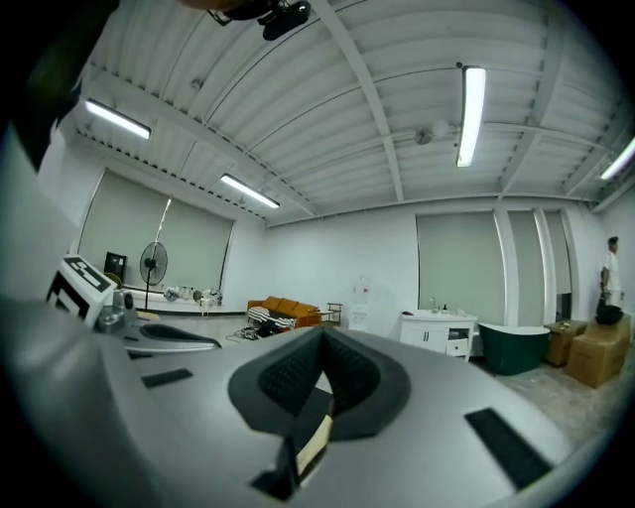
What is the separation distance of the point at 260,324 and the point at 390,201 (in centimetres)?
394.8

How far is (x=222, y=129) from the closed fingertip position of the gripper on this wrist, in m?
2.631

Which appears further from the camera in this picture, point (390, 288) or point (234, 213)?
point (234, 213)

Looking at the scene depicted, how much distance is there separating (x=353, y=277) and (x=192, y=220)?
13.856ft

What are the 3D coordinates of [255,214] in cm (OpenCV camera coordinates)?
(-210.7, -119.0, 448.6)

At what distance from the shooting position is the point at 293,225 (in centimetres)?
426.0

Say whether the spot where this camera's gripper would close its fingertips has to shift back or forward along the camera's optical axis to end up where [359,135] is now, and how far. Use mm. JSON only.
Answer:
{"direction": "forward", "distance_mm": 1494}

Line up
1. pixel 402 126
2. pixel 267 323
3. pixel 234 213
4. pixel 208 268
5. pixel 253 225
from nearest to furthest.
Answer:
pixel 402 126 < pixel 267 323 < pixel 208 268 < pixel 234 213 < pixel 253 225

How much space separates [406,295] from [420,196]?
1.802 m

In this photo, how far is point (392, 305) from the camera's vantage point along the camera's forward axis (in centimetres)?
244.5

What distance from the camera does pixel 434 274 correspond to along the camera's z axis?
2.218m

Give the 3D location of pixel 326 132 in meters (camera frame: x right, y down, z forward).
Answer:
(0.071, -1.535, 1.621)

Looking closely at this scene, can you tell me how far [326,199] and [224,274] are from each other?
335.0cm

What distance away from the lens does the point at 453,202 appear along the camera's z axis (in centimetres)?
219.1

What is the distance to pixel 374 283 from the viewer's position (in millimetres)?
2716

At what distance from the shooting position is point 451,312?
1861 mm

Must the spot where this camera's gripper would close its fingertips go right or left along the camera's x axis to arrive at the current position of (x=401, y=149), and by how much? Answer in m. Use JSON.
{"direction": "right", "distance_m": 1.110}

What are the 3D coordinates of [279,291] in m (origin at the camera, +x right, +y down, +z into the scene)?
(-1.140, 1.066, 3.903)

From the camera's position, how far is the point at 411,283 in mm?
2367

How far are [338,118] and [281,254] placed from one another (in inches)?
138.21

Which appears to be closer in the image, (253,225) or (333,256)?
(333,256)

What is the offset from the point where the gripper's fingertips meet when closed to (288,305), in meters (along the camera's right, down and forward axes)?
(-0.777, 1.207, 3.279)

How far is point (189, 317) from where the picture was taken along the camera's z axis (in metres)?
2.619

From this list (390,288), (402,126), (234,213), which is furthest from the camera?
(234,213)

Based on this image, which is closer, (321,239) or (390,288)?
(390,288)

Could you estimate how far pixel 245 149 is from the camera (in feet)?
6.293

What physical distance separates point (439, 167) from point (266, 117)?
2.556 m
